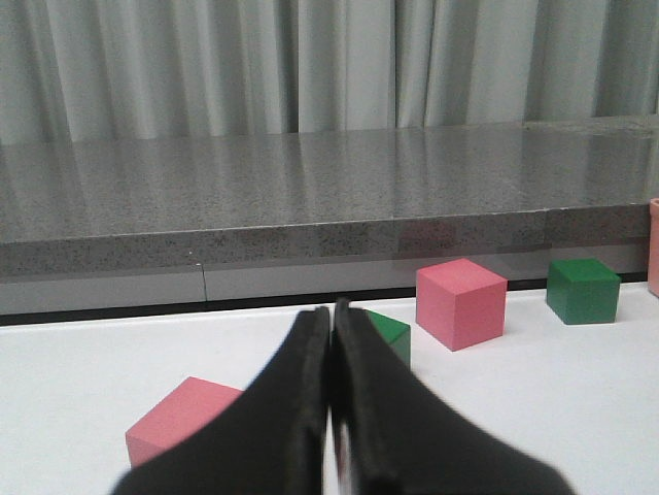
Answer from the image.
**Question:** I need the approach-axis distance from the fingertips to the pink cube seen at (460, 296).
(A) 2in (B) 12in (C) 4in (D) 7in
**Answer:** (B)

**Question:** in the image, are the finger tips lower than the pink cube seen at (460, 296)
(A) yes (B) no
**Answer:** (A)

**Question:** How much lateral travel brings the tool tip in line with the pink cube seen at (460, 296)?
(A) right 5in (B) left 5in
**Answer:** (A)

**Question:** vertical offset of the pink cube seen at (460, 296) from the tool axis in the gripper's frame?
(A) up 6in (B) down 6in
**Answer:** (B)

